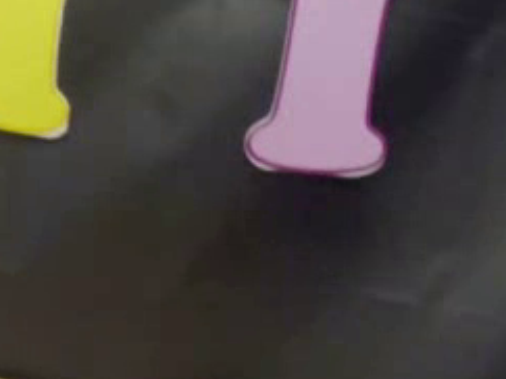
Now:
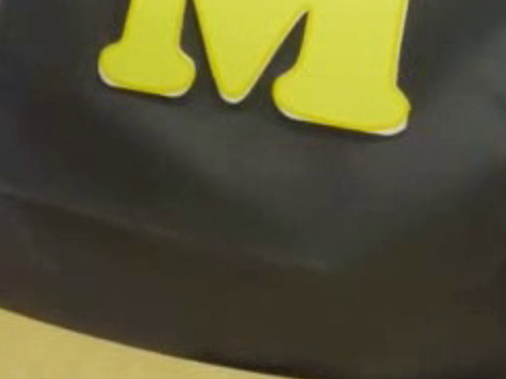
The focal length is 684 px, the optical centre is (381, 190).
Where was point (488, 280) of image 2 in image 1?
[185, 289]
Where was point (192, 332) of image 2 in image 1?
out of view
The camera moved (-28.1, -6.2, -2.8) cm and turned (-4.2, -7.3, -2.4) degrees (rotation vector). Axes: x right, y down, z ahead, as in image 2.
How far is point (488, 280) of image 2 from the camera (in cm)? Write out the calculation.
Match in image 1: (185, 289)
Lens distortion: too large to triangulate
Depth ≈ 87.9 cm
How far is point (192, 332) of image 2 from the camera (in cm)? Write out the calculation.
Match in image 1: out of view, so can't triangulate
Depth ≈ 87.2 cm
